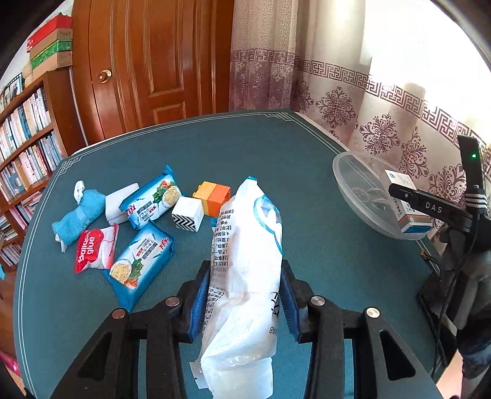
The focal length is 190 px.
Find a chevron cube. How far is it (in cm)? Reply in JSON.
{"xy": [188, 212], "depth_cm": 21.3}
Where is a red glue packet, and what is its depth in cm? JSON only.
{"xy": [96, 245], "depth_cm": 17.6}
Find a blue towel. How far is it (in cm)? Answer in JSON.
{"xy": [91, 207], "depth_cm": 21.0}
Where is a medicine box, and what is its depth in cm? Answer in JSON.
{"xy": [403, 209], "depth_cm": 18.6}
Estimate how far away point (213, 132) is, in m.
0.407
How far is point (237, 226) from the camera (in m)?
0.101
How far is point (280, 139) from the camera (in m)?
0.404
